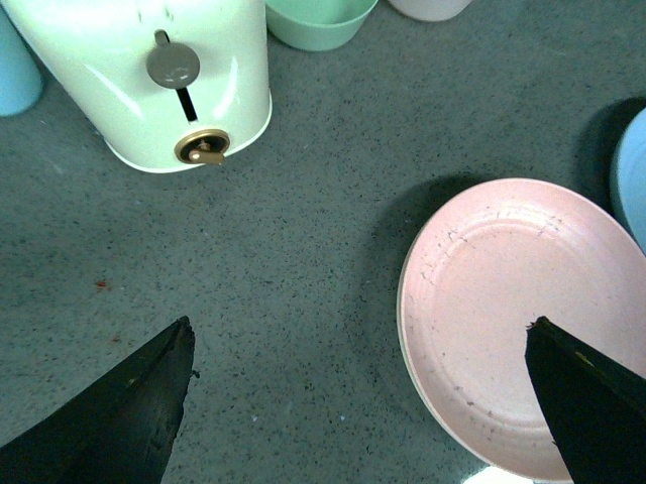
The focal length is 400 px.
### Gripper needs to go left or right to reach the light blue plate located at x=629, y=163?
Right

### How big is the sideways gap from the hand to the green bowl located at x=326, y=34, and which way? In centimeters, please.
Left 0.5 centimetres

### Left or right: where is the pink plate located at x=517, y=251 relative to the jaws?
Right

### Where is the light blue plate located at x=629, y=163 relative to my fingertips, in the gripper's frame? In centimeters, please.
Right 27.4 centimetres, down 4.7 centimetres, forward 27.9 centimetres

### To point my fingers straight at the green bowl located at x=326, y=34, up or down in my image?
Up

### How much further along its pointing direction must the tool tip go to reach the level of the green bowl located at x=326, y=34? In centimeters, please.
31.9 centimetres

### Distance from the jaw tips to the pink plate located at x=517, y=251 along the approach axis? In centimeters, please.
21.4 centimetres

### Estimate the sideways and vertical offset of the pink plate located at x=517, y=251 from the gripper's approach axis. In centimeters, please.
Right 15.6 centimetres, down 10.3 centimetres

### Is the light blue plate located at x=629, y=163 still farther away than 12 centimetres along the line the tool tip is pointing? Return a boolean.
True

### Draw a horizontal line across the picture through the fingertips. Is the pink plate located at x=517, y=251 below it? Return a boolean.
False

